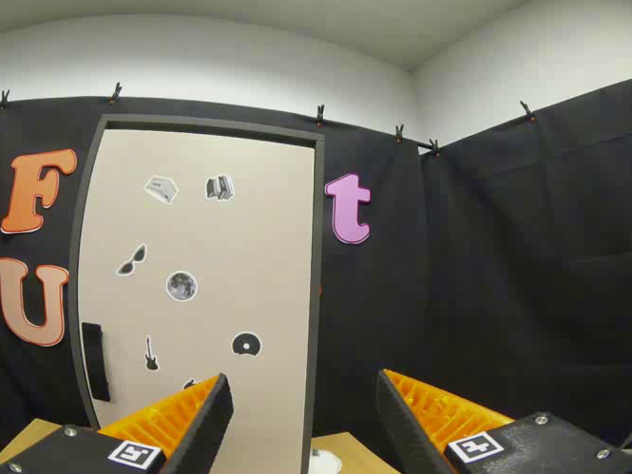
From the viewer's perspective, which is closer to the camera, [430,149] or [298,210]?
[298,210]

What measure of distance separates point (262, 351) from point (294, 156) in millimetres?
377

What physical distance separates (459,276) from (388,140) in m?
0.877

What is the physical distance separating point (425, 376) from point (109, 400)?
1.140 m

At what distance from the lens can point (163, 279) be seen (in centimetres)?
39.5

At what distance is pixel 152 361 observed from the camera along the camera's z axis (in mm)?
365

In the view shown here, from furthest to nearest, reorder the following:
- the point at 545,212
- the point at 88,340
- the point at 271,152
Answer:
the point at 545,212 → the point at 271,152 → the point at 88,340

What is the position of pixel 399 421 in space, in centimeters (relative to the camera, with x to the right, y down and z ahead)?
(3.9, 9.3, 10.8)

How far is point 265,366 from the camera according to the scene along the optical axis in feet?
1.431

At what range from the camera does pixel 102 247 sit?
1.195 feet

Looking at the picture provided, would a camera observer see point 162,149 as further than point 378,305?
No

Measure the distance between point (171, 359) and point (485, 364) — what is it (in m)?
0.964

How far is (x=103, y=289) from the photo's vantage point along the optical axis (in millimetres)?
354

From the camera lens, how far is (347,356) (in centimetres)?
117.8

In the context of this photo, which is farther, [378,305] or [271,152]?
[378,305]

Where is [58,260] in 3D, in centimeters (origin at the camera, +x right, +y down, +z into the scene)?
(-81.1, 8.5, 69.5)

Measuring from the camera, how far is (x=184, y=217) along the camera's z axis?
0.422 meters

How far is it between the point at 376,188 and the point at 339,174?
0.666ft

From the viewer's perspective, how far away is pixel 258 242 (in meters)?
0.464

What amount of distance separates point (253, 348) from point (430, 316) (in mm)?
932

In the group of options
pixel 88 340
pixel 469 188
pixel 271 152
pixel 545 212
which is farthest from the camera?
pixel 469 188

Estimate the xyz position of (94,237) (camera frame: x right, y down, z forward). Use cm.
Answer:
(-32.7, 0.1, 36.1)

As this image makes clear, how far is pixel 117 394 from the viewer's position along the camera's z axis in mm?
324
